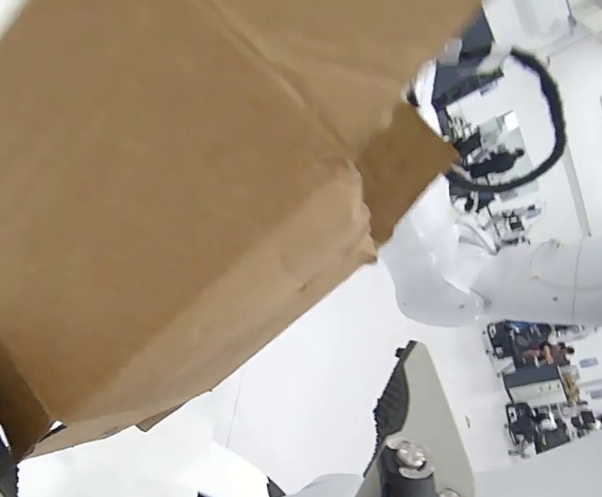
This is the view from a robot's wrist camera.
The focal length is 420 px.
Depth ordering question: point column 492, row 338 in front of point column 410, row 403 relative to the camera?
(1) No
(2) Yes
1
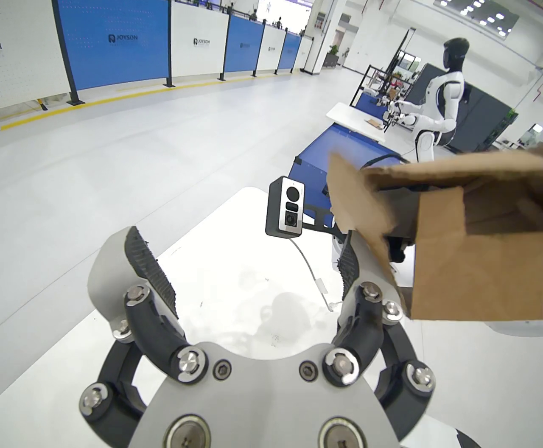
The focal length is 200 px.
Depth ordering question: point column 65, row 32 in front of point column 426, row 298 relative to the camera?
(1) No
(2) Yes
1
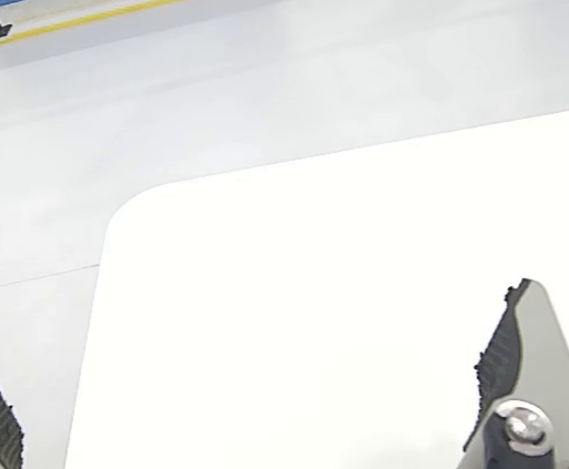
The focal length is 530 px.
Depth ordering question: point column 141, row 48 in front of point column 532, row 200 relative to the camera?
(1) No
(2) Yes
1
